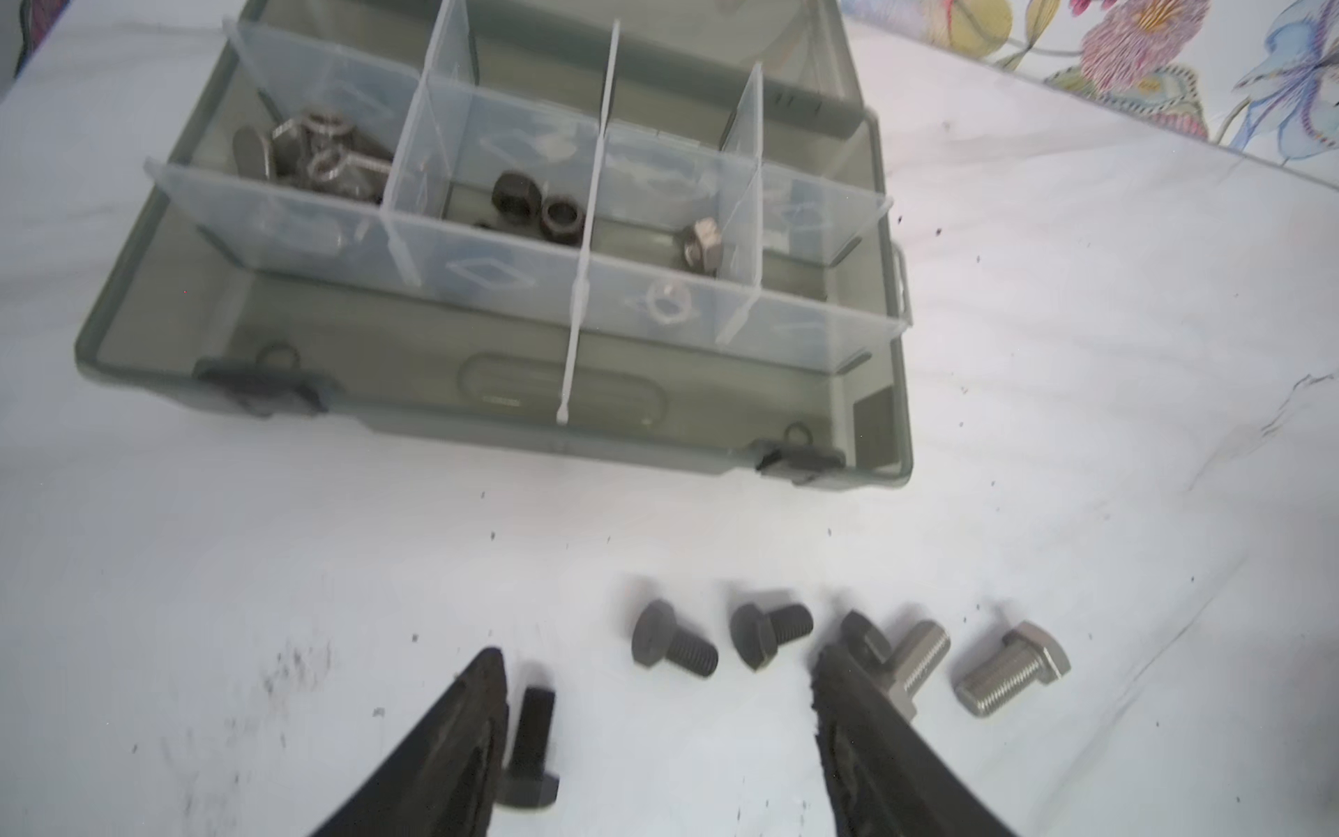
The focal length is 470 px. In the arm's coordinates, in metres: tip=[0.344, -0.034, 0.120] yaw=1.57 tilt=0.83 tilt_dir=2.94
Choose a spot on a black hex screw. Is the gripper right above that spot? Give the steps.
Black hex screw: at (662, 640)
Where the gripper would land: (598, 629)
Gap right in the picture ≈ 0.023 m
Gap up in the picture ≈ -0.002 m
Picture right, in the arm's axes = (cos(yaw), sin(yaw)) = (cos(1.57), sin(1.57)) = (0.001, 1.000)
Picture up, in the arm's axes = (-sin(yaw), cos(yaw)) = (-1.000, 0.001)
Move = gap right · picture right + gap up · picture up = 0.023 · (0.001, 1.000) + (-0.002) · (-1.000, 0.001) = (0.002, 0.023) m
New position = tip + move = (0.344, -0.034) + (0.002, 0.023) = (0.346, -0.011) m
Length of the move = √(0.002² + 0.023²) = 0.023 m
Lined up (within 0.02 m)? 0.023 ≥ 0.02, so no
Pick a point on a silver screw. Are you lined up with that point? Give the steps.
Silver screw: at (1034, 658)
Where the gripper would land: (598, 629)
Gap right in the picture ≈ 0.203 m
Gap up in the picture ≈ -0.014 m
Picture right, in the arm's axes = (cos(yaw), sin(yaw)) = (cos(1.57), sin(1.57)) = (0.001, 1.000)
Picture up, in the arm's axes = (-sin(yaw), cos(yaw)) = (-1.000, 0.001)
Move = gap right · picture right + gap up · picture up = 0.203 · (0.001, 1.000) + (-0.014) · (-1.000, 0.001) = (0.014, 0.203) m
New position = tip + move = (0.344, -0.034) + (0.014, 0.203) = (0.358, 0.169) m
Length of the move = √(0.014² + 0.203²) = 0.203 m
Lined up (within 0.02 m)? 0.203 ≥ 0.02, so no
